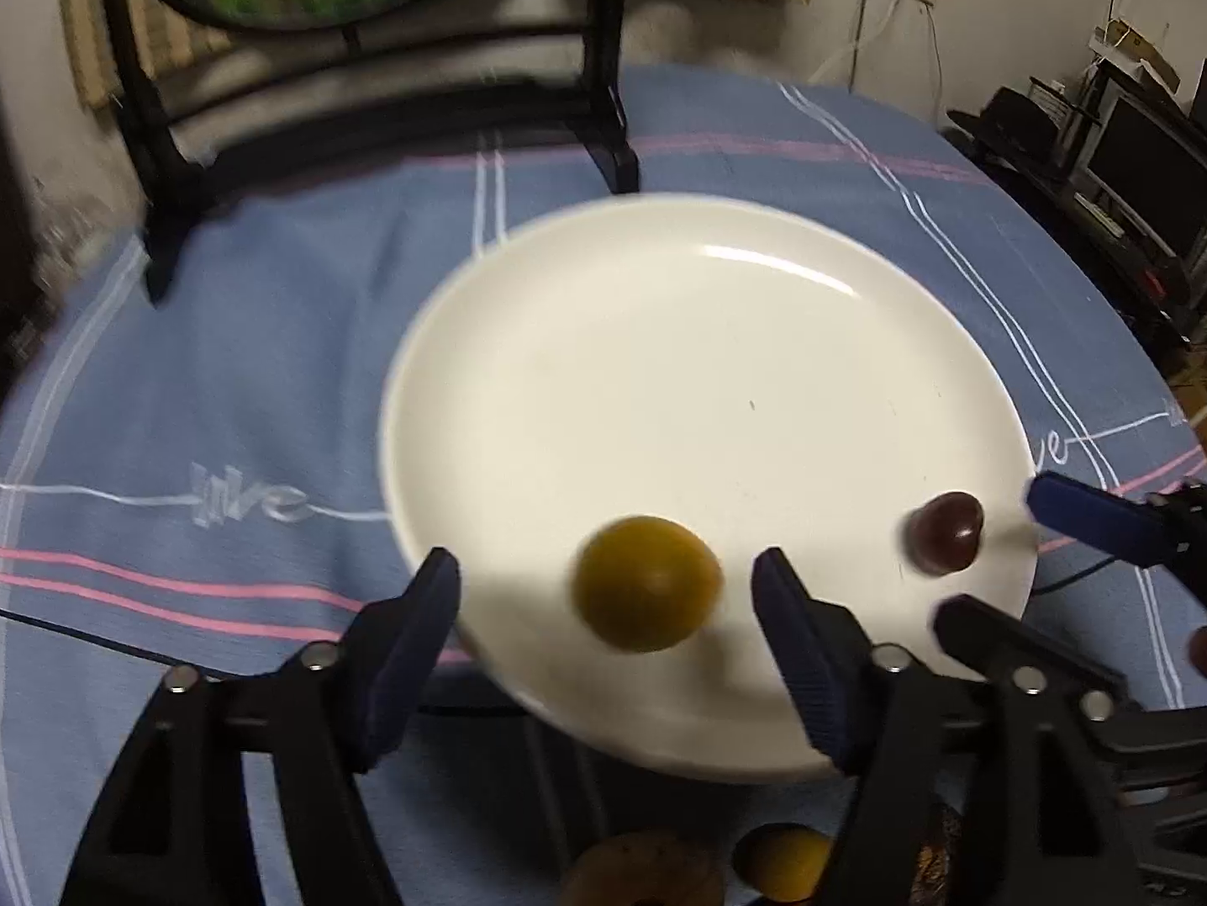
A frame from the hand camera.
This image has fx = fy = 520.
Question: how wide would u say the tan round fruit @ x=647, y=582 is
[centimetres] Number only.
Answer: 3.7

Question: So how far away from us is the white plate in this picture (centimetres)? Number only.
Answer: 21.7

